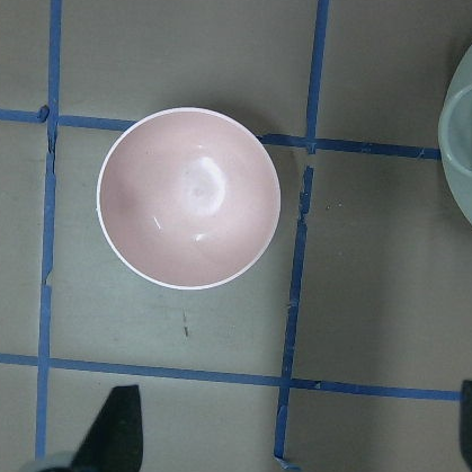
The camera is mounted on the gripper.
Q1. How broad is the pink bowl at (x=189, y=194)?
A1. About 14.7 cm.

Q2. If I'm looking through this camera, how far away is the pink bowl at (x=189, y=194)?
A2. Roughly 48.0 cm.

